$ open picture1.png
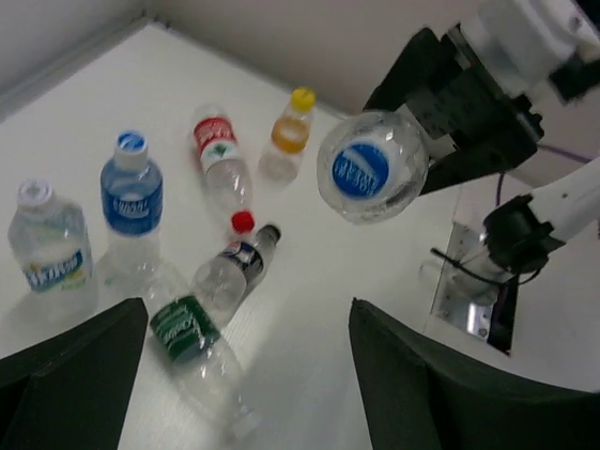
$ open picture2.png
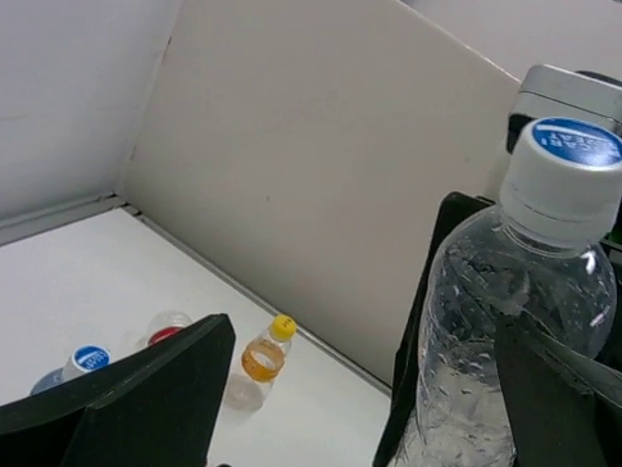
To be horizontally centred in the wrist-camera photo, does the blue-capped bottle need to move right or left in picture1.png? right
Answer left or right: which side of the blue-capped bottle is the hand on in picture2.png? right
